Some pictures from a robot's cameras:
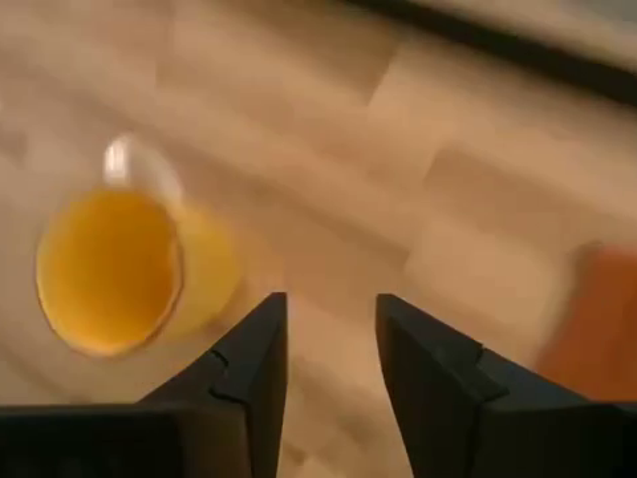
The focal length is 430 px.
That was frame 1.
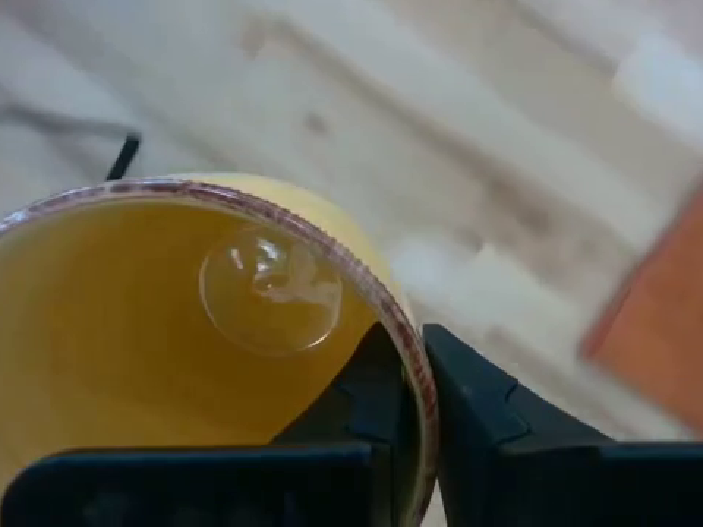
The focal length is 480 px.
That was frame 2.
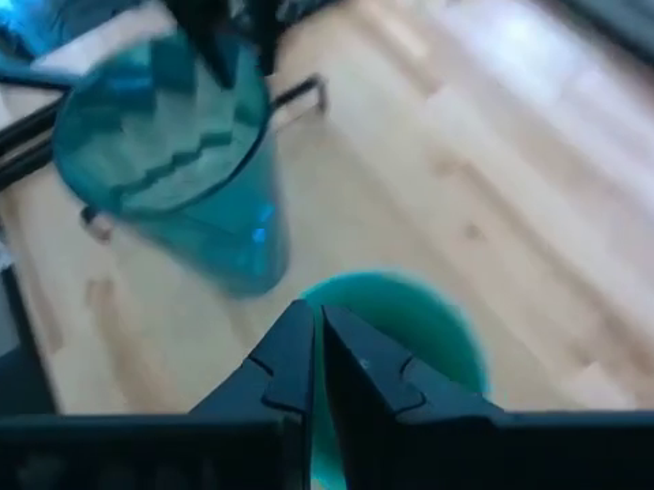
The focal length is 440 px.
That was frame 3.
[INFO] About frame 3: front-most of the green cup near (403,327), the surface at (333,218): the green cup near (403,327)
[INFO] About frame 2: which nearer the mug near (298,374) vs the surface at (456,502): the surface at (456,502)
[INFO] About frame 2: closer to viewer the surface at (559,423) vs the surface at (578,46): the surface at (559,423)
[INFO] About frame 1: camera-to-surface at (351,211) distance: 285 millimetres
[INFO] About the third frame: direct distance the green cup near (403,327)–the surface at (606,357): 325 millimetres
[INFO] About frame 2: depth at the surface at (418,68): 342 millimetres
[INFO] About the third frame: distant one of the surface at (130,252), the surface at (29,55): the surface at (29,55)
